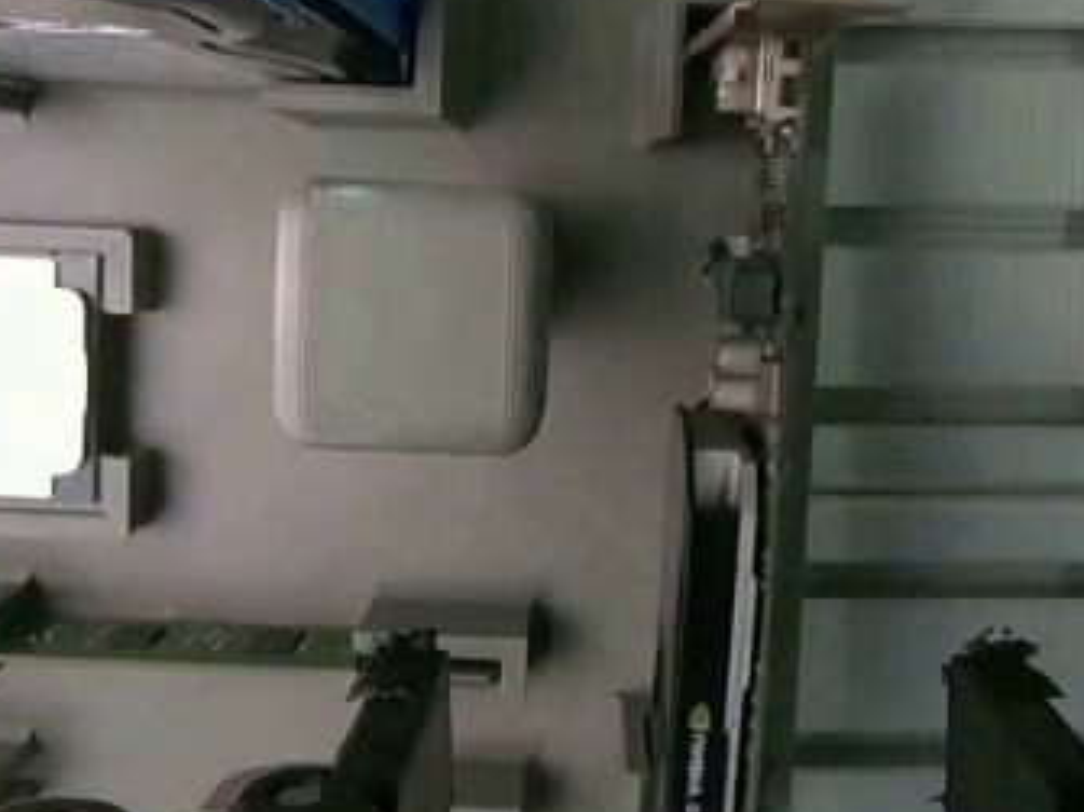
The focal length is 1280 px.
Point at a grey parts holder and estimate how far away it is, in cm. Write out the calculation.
Position in the image: (95, 496)
Edge pixels: (3, 536), (10, 229)
Size in pixels = sqrt((10 - 3)^2 + (536 - 229)^2) = 307 px
Physical size ≈ 6.4 cm
Distance = focal length * physical size / size in pixels = 1280 * 6.4 / 307 = 26.7 cm
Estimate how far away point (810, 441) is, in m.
0.28
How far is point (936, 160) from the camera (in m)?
0.28
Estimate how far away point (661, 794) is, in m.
0.21
